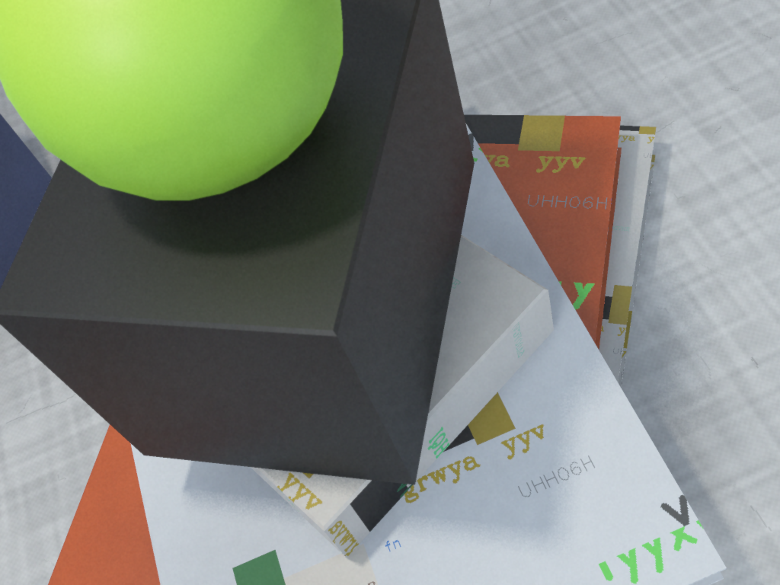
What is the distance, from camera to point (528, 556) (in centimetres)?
25.5

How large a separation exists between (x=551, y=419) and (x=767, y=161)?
0.156 metres

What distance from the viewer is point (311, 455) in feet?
0.792

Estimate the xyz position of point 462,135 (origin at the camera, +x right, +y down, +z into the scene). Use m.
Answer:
(0.022, -0.047, 0.280)

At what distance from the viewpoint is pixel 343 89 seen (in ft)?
0.707

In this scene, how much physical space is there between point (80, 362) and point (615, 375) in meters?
0.171

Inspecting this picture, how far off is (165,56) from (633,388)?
0.216m

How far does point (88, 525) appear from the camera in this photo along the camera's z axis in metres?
0.299

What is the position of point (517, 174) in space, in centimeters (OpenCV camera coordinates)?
(4.6, -4.2, 33.8)

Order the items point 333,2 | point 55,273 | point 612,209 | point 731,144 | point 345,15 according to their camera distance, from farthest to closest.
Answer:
point 731,144, point 612,209, point 345,15, point 55,273, point 333,2

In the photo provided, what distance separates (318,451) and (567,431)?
0.251 feet

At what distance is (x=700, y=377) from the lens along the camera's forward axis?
320mm

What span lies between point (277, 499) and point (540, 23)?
255mm

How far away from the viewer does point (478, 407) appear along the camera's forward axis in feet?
0.910

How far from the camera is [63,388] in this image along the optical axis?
1.229ft

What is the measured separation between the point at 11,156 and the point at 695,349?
0.951 ft

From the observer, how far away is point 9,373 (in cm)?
38.5

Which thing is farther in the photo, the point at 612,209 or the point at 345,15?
the point at 612,209

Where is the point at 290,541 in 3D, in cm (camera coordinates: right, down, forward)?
(-2.9, 7.2, 27.1)

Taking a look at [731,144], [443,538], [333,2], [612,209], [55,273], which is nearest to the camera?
[333,2]

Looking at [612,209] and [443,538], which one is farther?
[612,209]

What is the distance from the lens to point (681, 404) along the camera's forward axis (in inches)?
12.46
